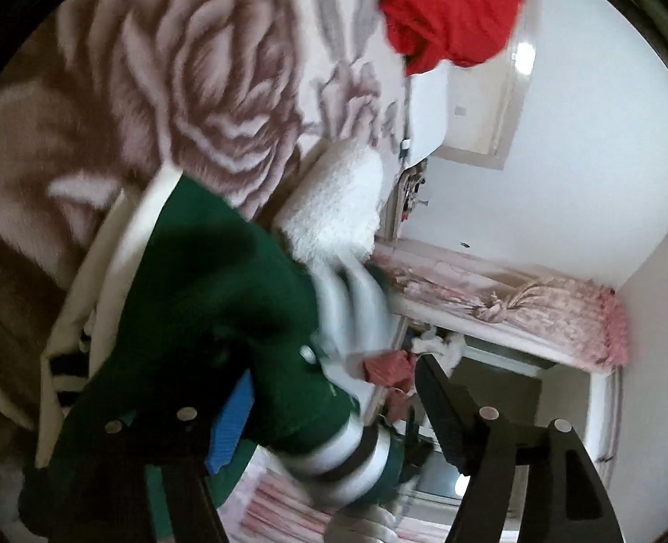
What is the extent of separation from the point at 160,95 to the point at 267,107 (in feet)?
0.453

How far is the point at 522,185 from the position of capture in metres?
1.302

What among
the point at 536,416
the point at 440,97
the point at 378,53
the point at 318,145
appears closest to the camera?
the point at 318,145

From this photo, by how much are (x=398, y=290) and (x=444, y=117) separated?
96.9cm

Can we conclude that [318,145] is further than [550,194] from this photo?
No

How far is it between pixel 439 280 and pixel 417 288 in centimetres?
15.8

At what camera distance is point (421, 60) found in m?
0.638

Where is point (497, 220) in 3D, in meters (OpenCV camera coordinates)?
(1.092, -0.354, 1.579)

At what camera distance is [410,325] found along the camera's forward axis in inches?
64.95

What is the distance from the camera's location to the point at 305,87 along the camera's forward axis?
0.983ft

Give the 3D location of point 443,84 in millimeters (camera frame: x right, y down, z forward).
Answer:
(480, -840, 946)

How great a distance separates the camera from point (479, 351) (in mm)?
2011

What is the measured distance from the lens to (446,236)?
186.8cm

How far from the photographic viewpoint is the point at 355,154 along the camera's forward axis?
370mm

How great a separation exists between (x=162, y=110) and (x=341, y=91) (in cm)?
36.0

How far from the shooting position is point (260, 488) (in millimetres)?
1076

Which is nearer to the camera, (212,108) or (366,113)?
(212,108)

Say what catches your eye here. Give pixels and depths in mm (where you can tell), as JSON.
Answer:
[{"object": "green jacket", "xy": [208, 303]}, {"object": "rose blanket", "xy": [177, 92], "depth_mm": 143}]
